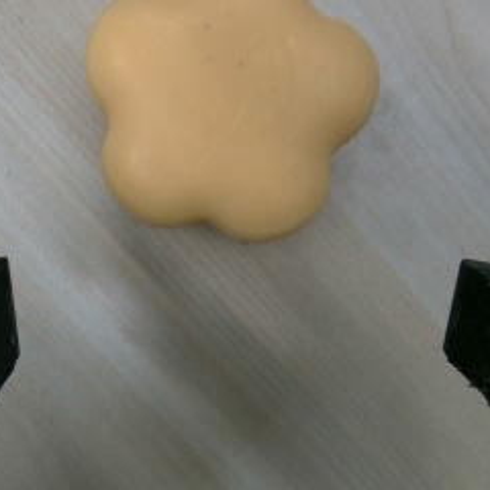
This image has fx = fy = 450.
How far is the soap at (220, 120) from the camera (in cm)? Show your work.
Actual size: about 5.6 cm
Edge pixels: (107, 120), (366, 120)
Apparent size = 366 - 107 = 259 px
Depth = focal length * actual size / apparent size = 450 * 5.6 / 259 = 9.7 cm
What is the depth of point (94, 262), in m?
0.13
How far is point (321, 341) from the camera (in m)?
0.13
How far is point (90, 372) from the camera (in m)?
0.14
